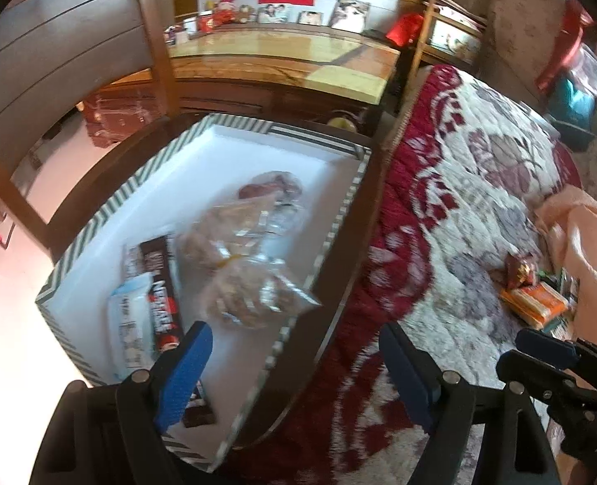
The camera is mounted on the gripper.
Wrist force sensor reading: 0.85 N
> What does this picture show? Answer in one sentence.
A gripper is held over a wooden chair carrying a shallow white box of packets and clear plastic bags, beside a red and white floral quilt with more packets on it.
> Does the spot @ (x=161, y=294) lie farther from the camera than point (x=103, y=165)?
No
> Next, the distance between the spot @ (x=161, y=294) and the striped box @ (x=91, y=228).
5.0 inches
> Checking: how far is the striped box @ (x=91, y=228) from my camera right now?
7.7 inches
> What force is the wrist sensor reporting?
The wrist sensor is reporting a force of 0.85 N.
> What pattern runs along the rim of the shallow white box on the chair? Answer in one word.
Stripes
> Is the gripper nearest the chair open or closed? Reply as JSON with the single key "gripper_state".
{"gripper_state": "open"}
